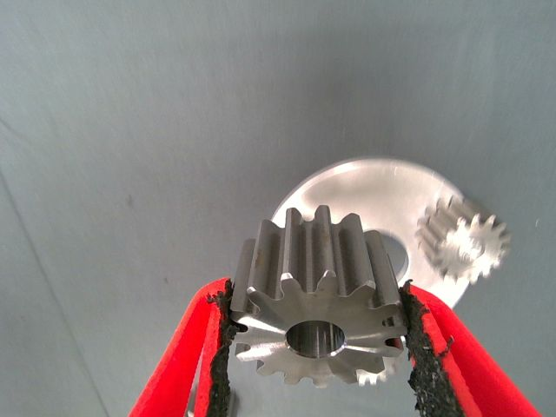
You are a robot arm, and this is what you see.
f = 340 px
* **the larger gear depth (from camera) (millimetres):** 82
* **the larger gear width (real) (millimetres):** 42
